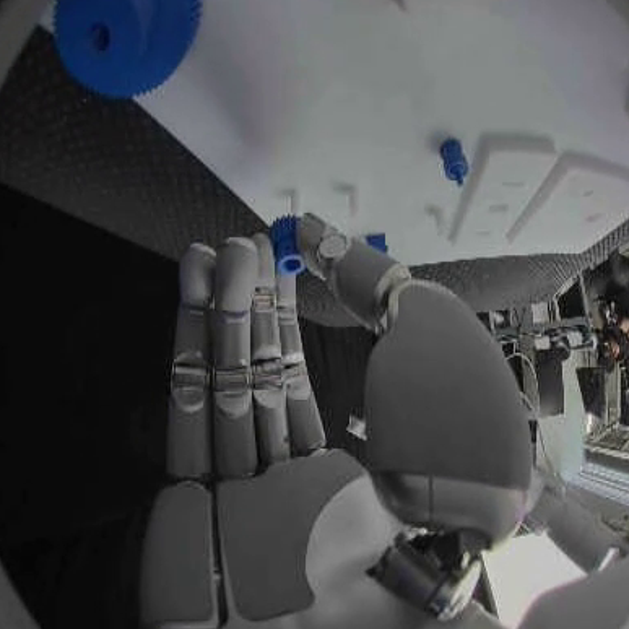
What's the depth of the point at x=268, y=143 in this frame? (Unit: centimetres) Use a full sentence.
From the viewpoint of this photo, the point at x=268, y=143 is 10.7 centimetres away.
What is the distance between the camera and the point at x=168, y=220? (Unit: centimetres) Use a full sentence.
The point at x=168, y=220 has a depth from the camera of 16.2 centimetres.
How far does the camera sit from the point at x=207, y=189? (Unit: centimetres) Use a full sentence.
The photo places the point at x=207, y=189 at a depth of 13.9 centimetres.
